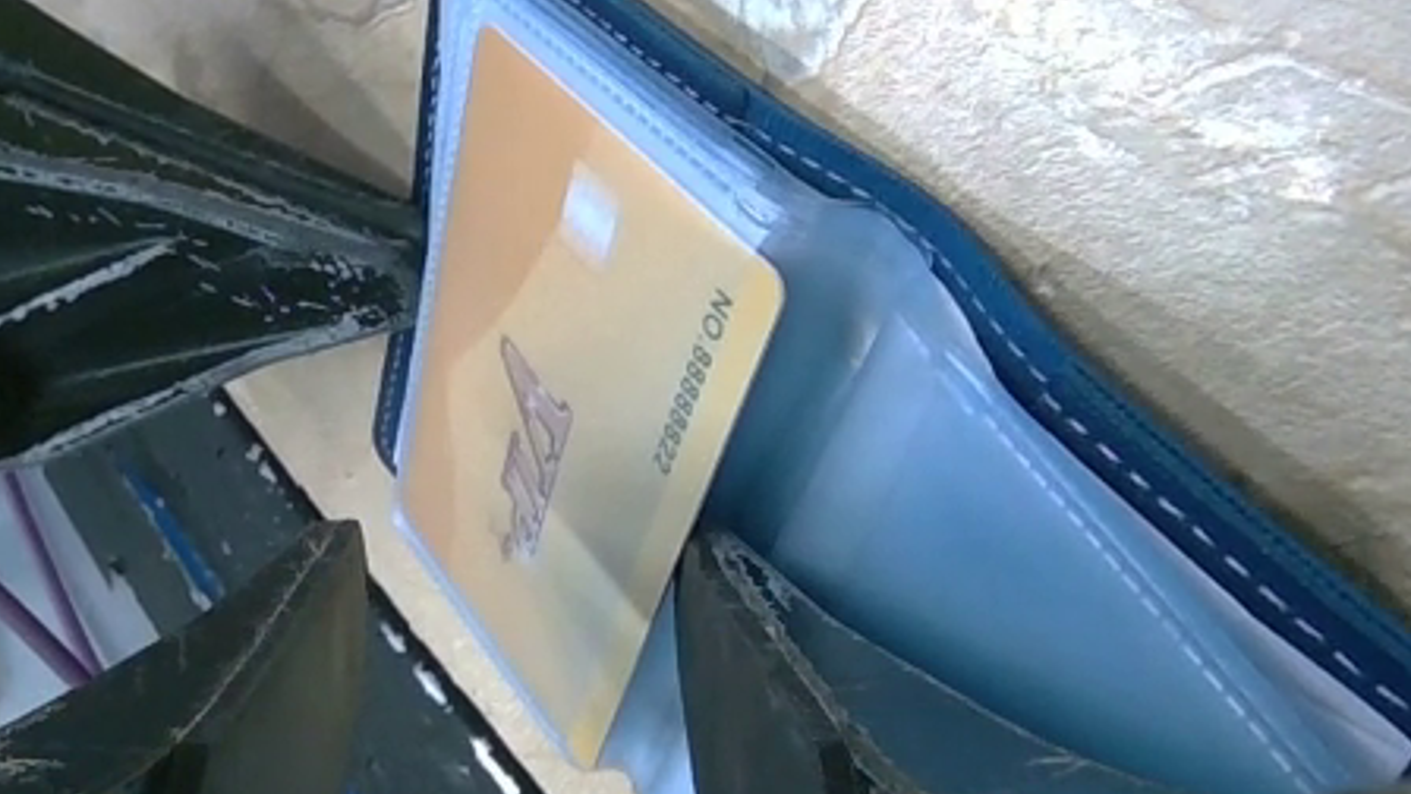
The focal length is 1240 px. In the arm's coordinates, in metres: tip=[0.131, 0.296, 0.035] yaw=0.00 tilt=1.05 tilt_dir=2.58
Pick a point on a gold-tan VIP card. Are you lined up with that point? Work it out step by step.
Gold-tan VIP card: pixel (599, 316)
Where the gripper would land if lowered straight down: (581, 526)
Error right in the image ≈ 0.005 m
Error up in the image ≈ 0.029 m
Image right, in the arm's axes = (cos(yaw), sin(yaw)) = (cos(0.00), sin(0.00)) = (1.000, 0.000)
Image up, in the arm's axes = (-sin(yaw), cos(yaw)) = (0.000, 1.000)
Move = error right * image right + error up * image up = 0.005 * (1.000, 0.000) + 0.029 * (0.000, 1.000) = (0.005, 0.029) m
Target = tip + move = (0.131, 0.296) + (0.005, 0.029) = (0.136, 0.325) m
Length of the move = sqrt(0.005^2 + 0.029^2) = 0.029 m
Lined up (within 0.02 m)? 0.029 >= 0.02, so no
